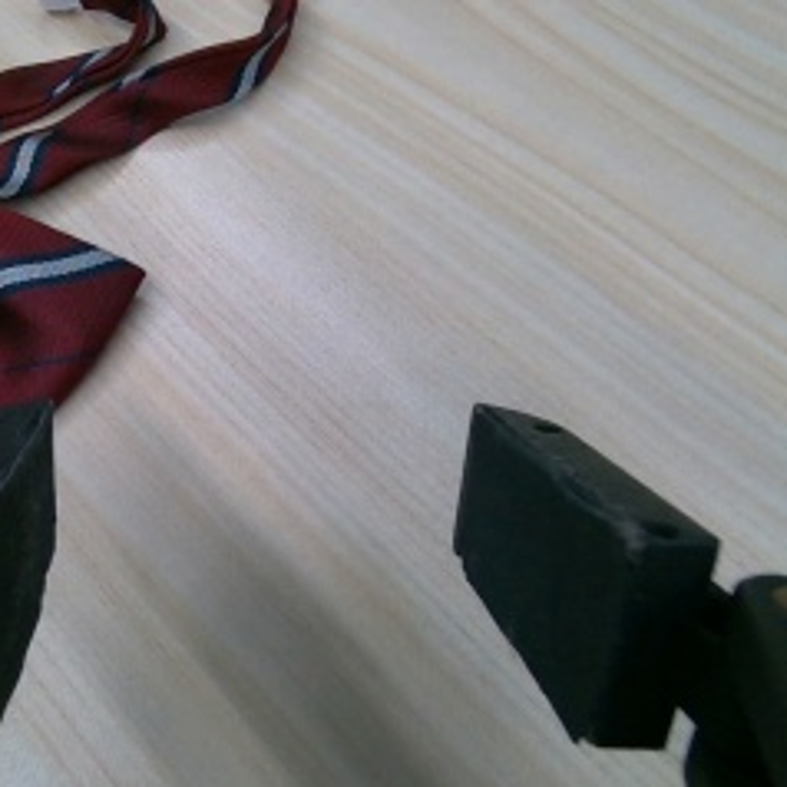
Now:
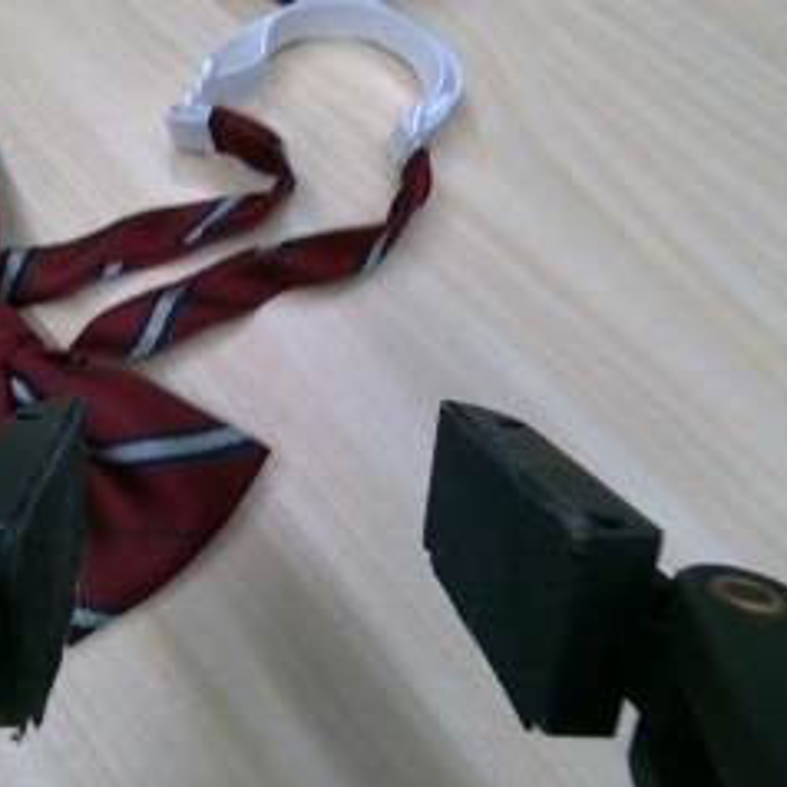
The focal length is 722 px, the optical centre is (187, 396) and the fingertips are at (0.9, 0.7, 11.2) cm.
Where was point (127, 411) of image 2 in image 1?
out of view
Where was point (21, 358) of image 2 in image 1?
out of view
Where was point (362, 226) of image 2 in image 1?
[228, 49]
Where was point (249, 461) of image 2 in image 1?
[123, 281]
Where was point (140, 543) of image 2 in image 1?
[11, 376]
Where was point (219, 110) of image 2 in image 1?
out of view
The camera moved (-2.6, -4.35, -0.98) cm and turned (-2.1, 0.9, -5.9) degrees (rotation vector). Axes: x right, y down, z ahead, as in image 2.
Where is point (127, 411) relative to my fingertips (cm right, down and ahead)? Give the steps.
In image 1: out of view, so can't triangulate
Depth ≈ 15.3 cm
Right of the camera = (x - centre x) · depth / focal length = (127 - 187) · 15.3 / 722 = -1.3 cm
Down from the camera = (y - centre y) · depth / focal length = (411 - 396) · 15.3 / 722 = 0.3 cm
Offset = (right, down, depth) - fingertips = (-1.3, 0.3, 15.3) - (0.9, 0.7, 11.2) = (-2.2, -0.4, 4.1) cm
Would closing now pinch that exact spot? no
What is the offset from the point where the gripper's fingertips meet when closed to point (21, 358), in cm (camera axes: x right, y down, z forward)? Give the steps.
In image 1: out of view, so can't triangulate
Depth ≈ 15.6 cm
Right of the camera = (x - centre x) · depth / focal length = (21 - 187) · 15.6 / 722 = -3.6 cm
Down from the camera = (y - centre y) · depth / focal length = (358 - 396) · 15.6 / 722 = -0.8 cm
Offset = (right, down, depth) - fingertips = (-3.6, -0.8, 15.6) - (0.9, 0.7, 11.2) = (-4.5, -1.5, 4.4) cm
Would closing now pinch that exact spot? no
